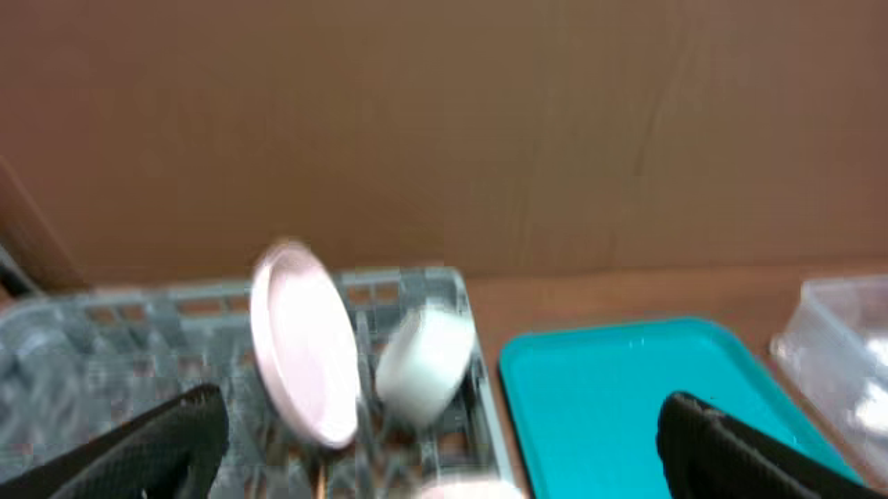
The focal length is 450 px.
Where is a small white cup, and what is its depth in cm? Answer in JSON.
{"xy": [426, 354], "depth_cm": 39.0}
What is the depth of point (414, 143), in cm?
53.0
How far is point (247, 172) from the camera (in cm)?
52.9
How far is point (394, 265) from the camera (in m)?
0.637
